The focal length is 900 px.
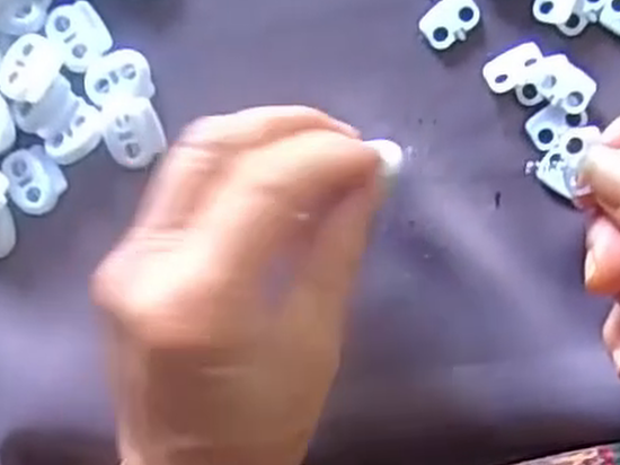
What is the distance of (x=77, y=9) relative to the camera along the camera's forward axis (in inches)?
12.33

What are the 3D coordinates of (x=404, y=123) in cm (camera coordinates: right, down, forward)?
(3.2, -3.5, 30.0)

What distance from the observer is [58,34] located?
1.027 feet

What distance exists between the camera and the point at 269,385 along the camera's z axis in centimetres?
23.8

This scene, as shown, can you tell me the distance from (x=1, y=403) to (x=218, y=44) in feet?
0.467

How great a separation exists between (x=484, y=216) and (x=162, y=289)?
12.0 centimetres

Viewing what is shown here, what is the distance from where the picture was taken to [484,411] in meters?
0.289

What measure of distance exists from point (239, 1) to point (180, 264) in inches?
4.80

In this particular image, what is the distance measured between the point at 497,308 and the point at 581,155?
0.064 metres

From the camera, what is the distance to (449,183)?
296 mm

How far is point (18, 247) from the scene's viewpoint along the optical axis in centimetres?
32.5

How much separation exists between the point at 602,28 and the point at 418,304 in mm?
106

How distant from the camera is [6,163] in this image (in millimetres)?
318

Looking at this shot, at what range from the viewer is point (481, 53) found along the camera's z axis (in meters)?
0.294

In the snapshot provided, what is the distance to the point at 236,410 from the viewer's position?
0.758ft

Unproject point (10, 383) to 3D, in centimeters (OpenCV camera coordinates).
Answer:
(-10.2, 5.2, 31.3)

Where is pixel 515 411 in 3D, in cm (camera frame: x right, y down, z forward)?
(6.8, 5.9, 28.7)

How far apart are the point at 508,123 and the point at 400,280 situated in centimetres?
6.2
